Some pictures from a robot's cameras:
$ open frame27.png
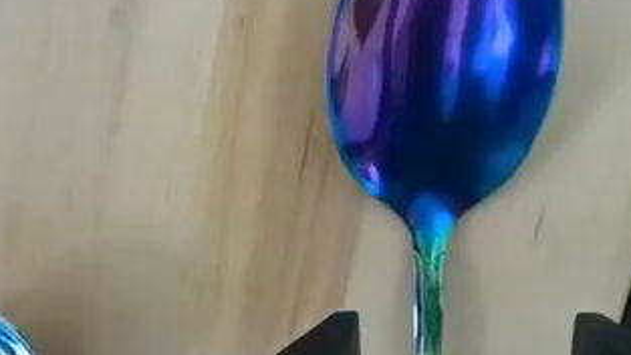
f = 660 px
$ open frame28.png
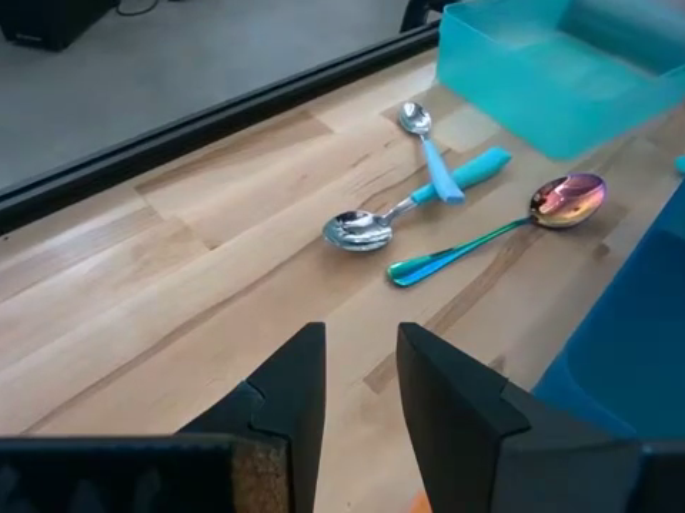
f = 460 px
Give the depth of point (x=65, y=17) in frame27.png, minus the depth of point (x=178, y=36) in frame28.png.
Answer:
-82.1 in
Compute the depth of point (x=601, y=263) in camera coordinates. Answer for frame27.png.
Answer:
5.3 in
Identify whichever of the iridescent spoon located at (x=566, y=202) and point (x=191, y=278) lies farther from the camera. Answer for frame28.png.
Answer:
the iridescent spoon located at (x=566, y=202)
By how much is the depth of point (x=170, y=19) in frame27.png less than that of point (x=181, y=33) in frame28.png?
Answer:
83.1 in
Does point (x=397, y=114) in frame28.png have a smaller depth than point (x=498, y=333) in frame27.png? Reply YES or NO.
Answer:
NO
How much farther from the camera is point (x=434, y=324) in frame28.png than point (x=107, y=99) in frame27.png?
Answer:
6.4 in
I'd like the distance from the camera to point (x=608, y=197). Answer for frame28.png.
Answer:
15.6 in
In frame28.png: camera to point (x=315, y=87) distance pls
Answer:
17.2 in
